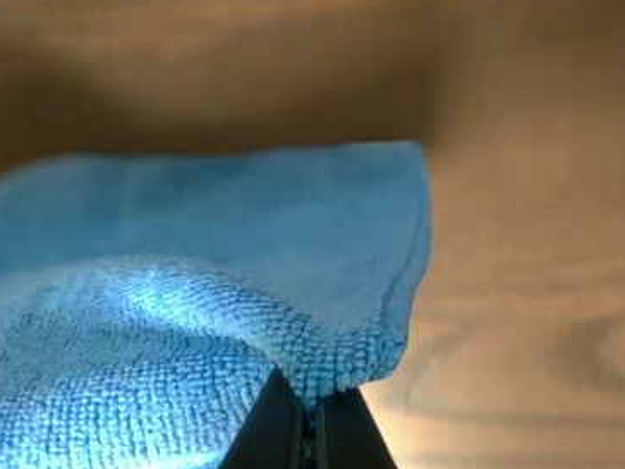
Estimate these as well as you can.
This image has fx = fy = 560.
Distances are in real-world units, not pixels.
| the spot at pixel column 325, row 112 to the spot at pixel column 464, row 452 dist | 199 mm |
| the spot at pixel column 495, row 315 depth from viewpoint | 299 mm |
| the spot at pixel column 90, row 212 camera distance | 308 mm |
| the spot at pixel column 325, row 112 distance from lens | 308 mm |
